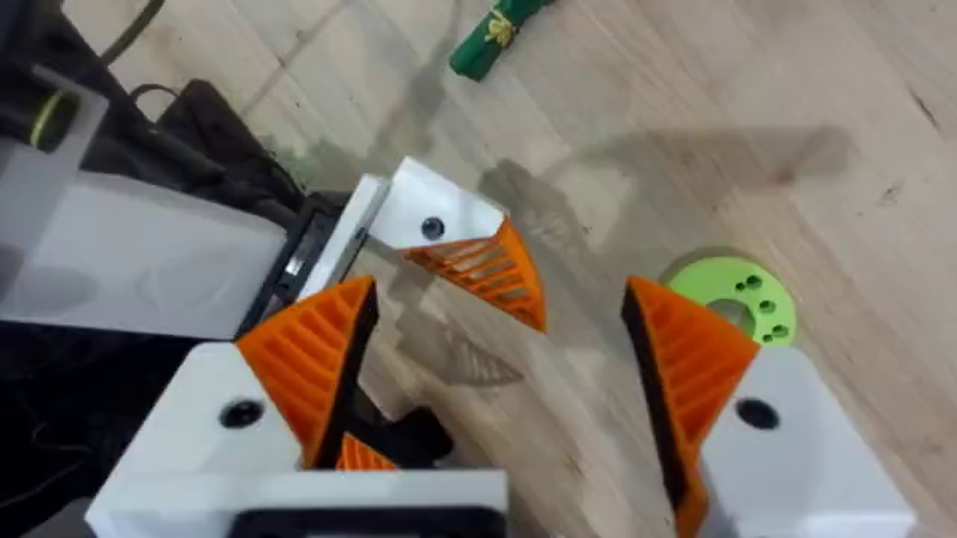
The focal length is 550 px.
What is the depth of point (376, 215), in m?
0.250
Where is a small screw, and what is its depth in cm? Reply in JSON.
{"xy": [434, 226], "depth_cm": 25.2}
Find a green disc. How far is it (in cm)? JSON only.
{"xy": [725, 277], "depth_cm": 36.8}
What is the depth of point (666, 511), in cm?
43.5
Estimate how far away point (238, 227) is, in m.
0.221
